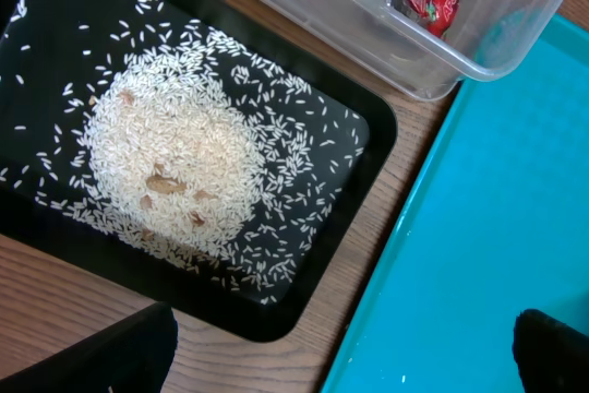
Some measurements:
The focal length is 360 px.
**If this photo were flipped top-to-bottom, on which side would the black tray near x=29, y=223 appear, right or left?
[a] left [b] right**
a

**To move the black tray near x=29, y=223 farther from the frame's centre, would a right or left pan of the camera help?
[a] left [b] right**
b

**If the gripper was sweeping leftward in the camera view to line up with the brown scrap near x=163, y=185 and stopped now, which describes its error, overshot or stopped short?
[a] stopped short [b] overshot**
a

